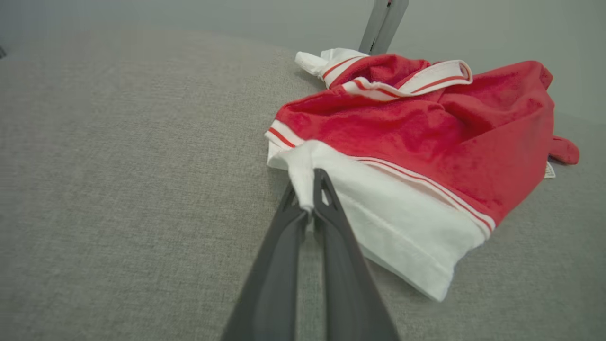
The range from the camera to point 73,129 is 6.4 inches.
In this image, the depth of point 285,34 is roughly 22.5 inches.
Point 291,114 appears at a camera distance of 6.8 inches.
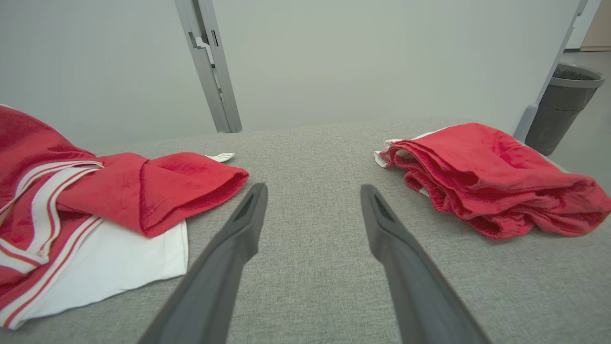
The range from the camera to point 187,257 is 7.7 inches.
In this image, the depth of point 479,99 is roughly 28.1 inches.
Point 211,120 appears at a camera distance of 27.0 inches.
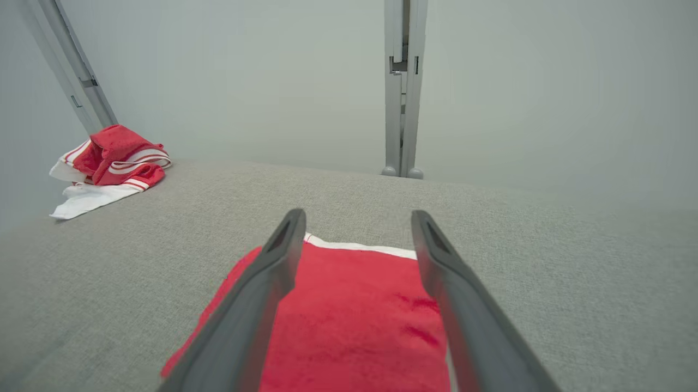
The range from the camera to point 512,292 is 8.6 inches.
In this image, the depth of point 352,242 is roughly 11.1 inches.
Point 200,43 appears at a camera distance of 27.2 inches.
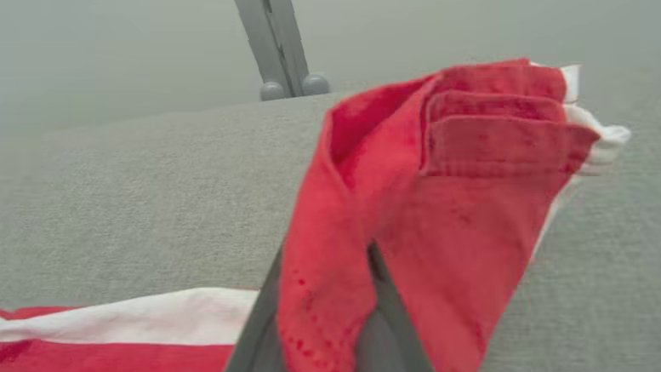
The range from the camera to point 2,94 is 27.5 inches.
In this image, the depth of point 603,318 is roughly 6.7 inches.
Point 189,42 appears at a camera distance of 24.3 inches.
